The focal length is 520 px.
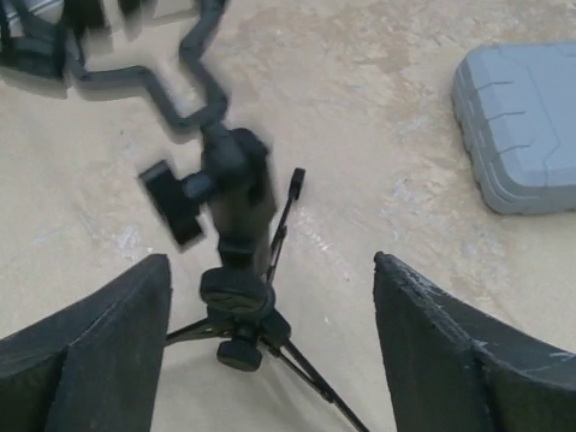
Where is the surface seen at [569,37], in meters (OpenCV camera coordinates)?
(0.234, -0.149, 0.434)

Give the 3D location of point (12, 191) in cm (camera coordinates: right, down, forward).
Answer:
(-18.9, -1.7, 35.1)

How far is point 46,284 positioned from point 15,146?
11.3 centimetres

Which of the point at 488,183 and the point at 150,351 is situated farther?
the point at 488,183

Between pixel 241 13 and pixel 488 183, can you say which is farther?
pixel 241 13

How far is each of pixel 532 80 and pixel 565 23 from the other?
5.50 inches

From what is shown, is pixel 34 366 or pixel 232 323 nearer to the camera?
pixel 34 366

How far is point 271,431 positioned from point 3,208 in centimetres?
22.7

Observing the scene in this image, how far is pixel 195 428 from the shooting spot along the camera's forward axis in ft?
0.944

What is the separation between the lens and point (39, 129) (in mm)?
375

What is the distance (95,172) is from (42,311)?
10.0 centimetres

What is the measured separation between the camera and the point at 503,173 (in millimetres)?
324

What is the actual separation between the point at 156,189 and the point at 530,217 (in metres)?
0.297

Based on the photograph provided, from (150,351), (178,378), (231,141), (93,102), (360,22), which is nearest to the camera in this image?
(150,351)

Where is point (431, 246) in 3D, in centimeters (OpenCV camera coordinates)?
(9.3, 1.9, 34.3)

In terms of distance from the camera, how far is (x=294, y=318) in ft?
1.043

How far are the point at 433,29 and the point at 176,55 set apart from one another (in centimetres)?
21.4

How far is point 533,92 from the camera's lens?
13.52 inches

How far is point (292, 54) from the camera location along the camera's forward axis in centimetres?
41.7

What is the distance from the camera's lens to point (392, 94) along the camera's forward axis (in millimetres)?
400

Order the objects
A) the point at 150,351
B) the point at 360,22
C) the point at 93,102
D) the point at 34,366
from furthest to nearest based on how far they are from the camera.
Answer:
the point at 360,22
the point at 93,102
the point at 150,351
the point at 34,366

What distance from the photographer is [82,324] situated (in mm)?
89

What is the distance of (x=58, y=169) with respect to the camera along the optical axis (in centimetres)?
36.1
